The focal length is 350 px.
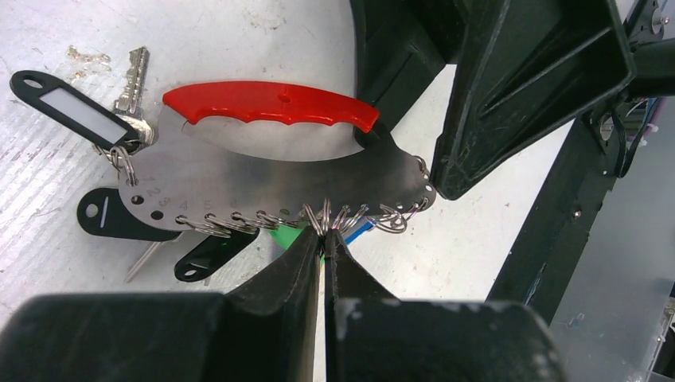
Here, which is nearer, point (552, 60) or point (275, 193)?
point (552, 60)

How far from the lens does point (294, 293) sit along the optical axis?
79 mm

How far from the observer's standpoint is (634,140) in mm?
439

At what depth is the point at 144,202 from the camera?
0.153m

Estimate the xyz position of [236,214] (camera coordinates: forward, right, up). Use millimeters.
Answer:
(156, -45, -9)

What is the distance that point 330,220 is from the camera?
147mm

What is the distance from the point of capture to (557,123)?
0.436ft

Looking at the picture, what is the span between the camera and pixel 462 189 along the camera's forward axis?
0.143 m

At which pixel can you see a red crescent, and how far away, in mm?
(271, 103), 179 mm

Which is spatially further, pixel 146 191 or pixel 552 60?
pixel 146 191

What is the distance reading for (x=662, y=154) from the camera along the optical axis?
514mm

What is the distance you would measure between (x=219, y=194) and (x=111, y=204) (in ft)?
0.160

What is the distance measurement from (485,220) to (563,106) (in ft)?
0.637

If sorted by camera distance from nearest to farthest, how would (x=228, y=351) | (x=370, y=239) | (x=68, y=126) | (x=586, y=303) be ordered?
(x=228, y=351), (x=68, y=126), (x=370, y=239), (x=586, y=303)

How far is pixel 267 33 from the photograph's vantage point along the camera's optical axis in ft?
0.618

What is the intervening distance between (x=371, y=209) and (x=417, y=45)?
119mm

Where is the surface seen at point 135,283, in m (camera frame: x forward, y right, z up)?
(0.172, -0.101, -0.045)

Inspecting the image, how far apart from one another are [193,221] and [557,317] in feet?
1.439

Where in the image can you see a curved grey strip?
(278, 179)
